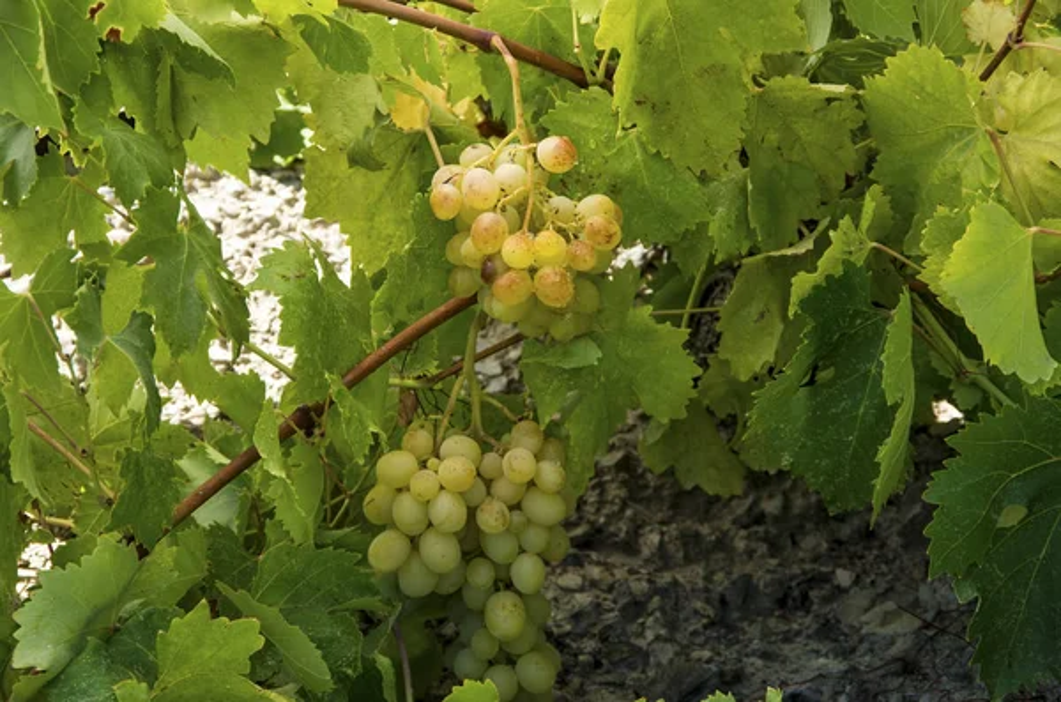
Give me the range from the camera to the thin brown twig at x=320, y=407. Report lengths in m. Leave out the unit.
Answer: 1.154
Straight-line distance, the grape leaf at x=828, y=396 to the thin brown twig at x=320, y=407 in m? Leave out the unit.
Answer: 0.253
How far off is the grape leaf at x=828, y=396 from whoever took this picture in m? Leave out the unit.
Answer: 1.127
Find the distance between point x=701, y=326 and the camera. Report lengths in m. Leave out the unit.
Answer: 1.501
